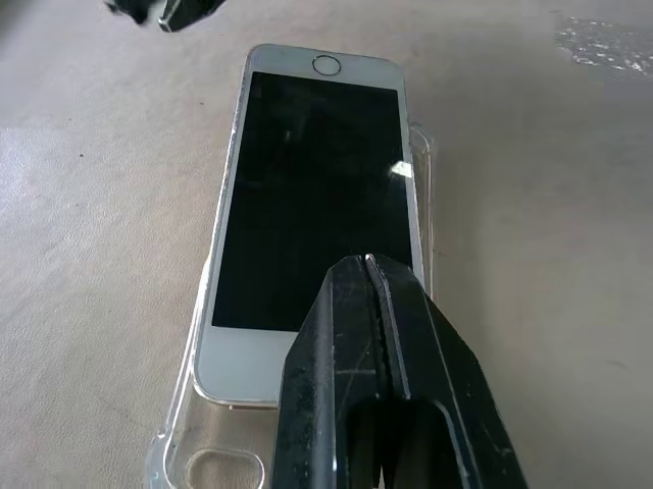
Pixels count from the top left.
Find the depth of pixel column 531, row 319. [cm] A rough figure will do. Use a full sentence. Along the camera's viewing axis, pixel column 531, row 319 is 11 cm out.
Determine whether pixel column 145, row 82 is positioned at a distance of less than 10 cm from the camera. no
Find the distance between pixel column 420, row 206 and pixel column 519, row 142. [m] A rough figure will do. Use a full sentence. The vector from pixel column 420, row 206 to pixel column 519, row 142 has a length of 0.05 m.
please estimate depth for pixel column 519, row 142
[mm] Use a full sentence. Measured from the camera, pixel column 519, row 142 is 147 mm away.
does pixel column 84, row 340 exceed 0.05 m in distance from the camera yes
